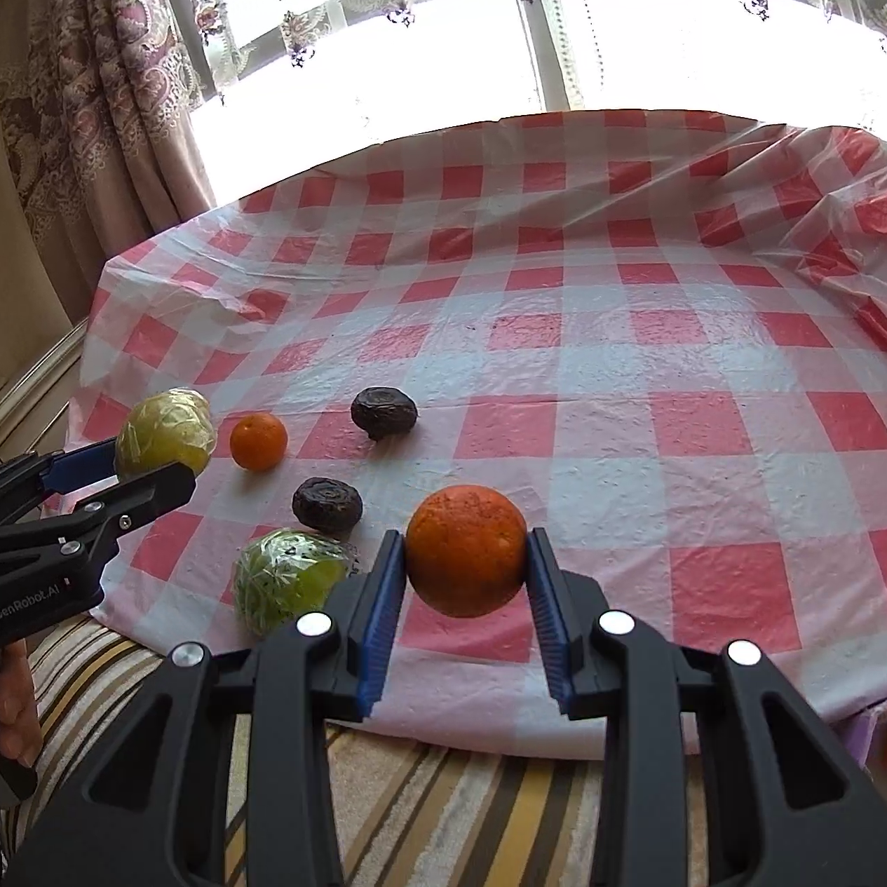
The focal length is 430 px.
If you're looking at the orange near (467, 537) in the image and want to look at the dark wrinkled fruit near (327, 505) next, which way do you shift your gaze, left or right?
Left
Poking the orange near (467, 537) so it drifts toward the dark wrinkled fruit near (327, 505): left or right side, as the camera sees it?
Right
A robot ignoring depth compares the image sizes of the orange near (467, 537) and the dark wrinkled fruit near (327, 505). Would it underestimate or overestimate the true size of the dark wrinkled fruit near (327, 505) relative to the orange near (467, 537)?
Underestimate
